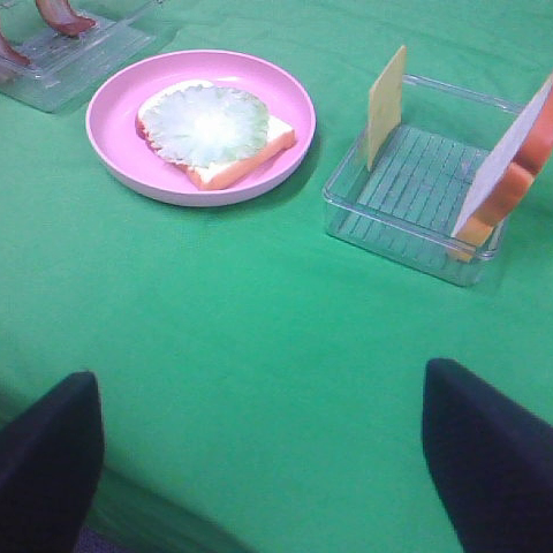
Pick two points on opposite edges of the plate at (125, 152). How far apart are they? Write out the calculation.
True size ≈ 20.1 cm
Edge pixels: (86, 127), (315, 127)
Size in pixels = 315 − 86 = 229 px
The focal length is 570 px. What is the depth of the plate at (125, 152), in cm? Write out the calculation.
Depth = focal length × true size ÷ size in pixels = 570 × 20.1 ÷ 229 = 50.0 cm
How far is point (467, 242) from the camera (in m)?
0.425
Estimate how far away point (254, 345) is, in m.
0.400
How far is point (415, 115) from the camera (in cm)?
57.7
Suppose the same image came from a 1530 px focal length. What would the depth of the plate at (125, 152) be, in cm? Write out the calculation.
Depth = focal length × true size ÷ size in pixels = 1530 × 20.1 ÷ 229 = 134.3 cm
